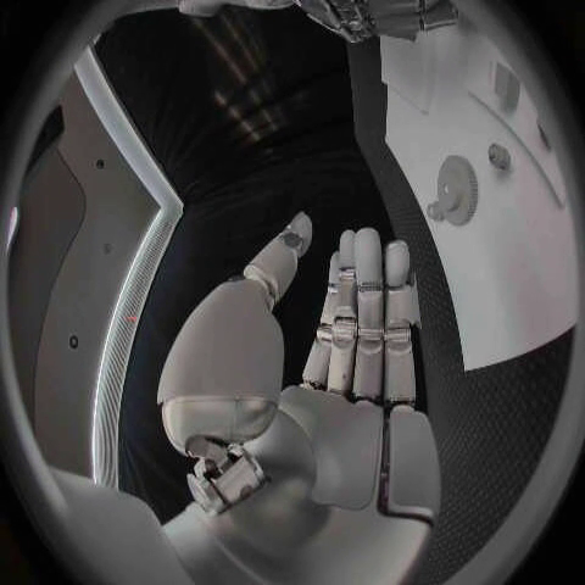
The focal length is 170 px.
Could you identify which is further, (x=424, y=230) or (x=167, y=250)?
(x=167, y=250)

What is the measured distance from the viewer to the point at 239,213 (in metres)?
1.023

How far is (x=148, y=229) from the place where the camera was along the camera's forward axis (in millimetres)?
1111

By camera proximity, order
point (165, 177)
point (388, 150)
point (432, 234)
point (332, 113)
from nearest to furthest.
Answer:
point (432, 234) < point (388, 150) < point (332, 113) < point (165, 177)

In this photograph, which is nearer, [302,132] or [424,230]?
[424,230]

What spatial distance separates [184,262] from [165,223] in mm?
576

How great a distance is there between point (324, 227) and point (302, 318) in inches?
15.46

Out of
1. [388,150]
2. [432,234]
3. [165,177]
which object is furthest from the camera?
[165,177]

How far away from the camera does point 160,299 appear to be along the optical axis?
102.8 cm

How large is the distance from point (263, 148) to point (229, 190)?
379mm

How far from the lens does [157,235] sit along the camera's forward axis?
1.192m

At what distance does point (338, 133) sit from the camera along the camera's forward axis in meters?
0.889

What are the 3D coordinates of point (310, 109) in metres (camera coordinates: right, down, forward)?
(0.099, -0.911, 0.791)

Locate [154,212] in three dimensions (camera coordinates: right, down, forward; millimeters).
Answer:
(-1305, -592, 1152)

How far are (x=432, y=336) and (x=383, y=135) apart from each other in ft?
1.128

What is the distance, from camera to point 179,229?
1263 mm

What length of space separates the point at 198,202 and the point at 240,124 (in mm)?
719

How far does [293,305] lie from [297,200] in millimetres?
521

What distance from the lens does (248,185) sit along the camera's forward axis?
3.654 feet

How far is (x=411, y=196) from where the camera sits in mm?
227

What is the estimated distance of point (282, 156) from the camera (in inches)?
42.17

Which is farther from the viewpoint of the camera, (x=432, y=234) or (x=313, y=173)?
(x=313, y=173)

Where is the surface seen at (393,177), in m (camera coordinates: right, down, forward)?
(0.213, -0.198, 0.287)
